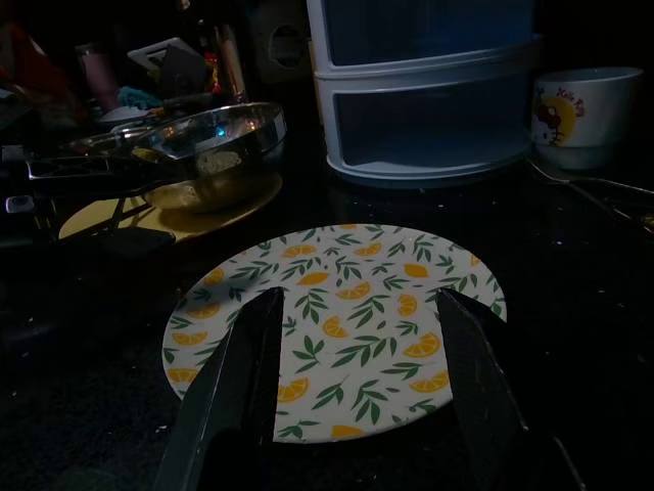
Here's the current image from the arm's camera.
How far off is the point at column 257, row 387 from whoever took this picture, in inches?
2.9 in
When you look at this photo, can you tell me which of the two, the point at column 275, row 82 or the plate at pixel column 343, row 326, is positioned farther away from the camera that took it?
The point at column 275, row 82
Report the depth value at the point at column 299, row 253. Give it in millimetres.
311 mm
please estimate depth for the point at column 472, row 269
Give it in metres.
0.250 m
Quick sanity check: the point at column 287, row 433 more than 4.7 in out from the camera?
Yes
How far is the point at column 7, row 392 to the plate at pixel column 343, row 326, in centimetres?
18.0 cm
